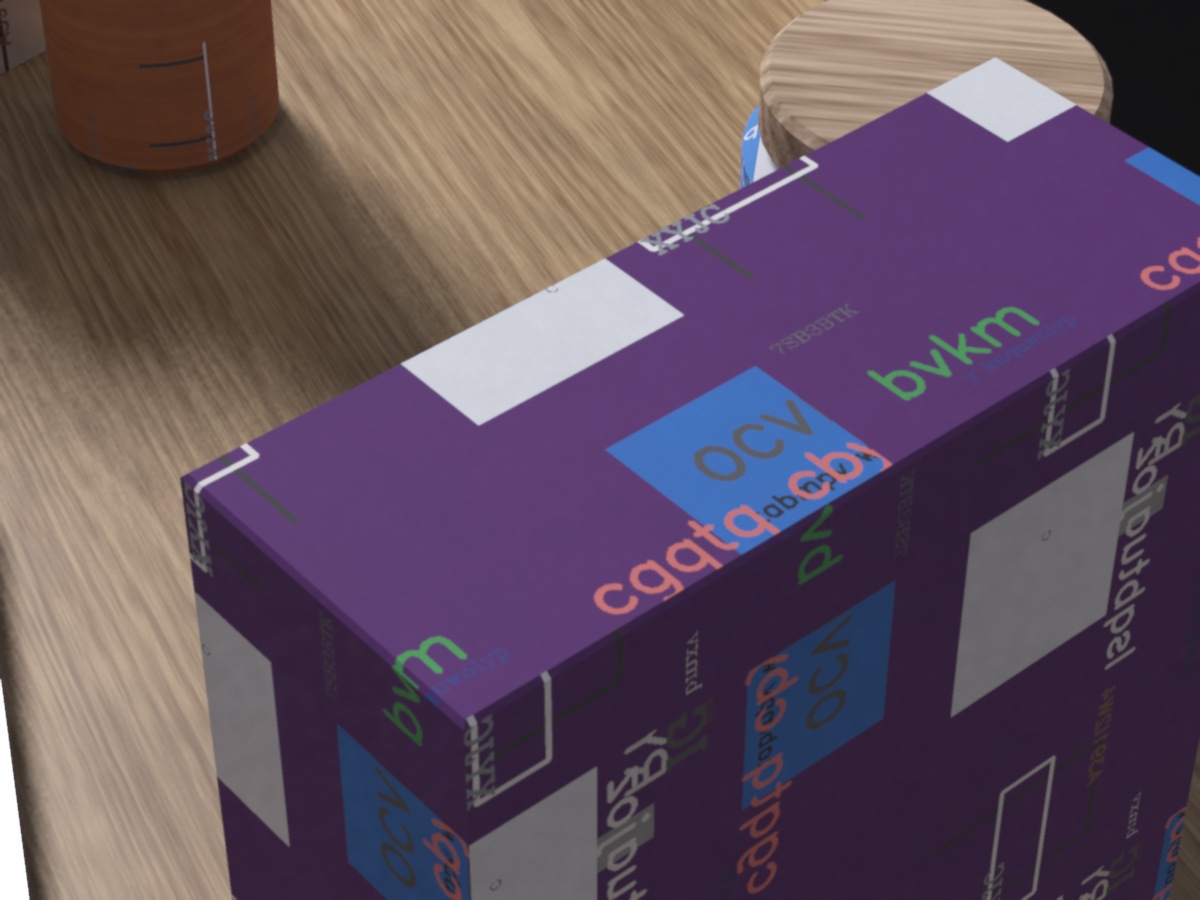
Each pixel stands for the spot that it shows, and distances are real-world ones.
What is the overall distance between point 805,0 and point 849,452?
513 mm

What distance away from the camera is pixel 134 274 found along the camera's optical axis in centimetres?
79.2

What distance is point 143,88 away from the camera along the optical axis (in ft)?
2.627

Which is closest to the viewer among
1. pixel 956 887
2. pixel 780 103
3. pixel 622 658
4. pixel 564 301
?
pixel 622 658

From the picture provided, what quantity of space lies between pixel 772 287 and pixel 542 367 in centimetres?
3.7

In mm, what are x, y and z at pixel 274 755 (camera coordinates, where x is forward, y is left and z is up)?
(413, 45, -42)

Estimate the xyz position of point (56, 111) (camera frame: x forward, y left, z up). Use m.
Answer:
(0.830, 0.151, 0.094)

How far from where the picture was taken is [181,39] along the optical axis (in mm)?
793

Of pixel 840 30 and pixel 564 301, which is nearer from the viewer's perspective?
pixel 564 301

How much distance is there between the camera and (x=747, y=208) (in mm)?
440

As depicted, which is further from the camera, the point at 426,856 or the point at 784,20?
the point at 784,20

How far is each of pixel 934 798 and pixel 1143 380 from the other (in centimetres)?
7.2

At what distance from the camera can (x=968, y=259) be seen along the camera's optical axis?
43.1 centimetres

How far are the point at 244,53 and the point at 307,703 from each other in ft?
1.444

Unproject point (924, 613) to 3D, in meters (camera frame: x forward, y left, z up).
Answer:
(0.422, -0.046, -0.023)

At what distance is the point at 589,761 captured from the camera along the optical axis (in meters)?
0.384

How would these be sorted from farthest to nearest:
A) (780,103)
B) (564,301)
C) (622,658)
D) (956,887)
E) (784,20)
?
(784,20) → (780,103) → (956,887) → (564,301) → (622,658)

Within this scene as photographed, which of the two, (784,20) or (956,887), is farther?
(784,20)

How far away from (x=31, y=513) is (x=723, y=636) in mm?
365

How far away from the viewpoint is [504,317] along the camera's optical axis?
1.381ft

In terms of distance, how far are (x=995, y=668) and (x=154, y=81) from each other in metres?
0.418

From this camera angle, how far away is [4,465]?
734 mm

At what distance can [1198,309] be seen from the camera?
1.409ft
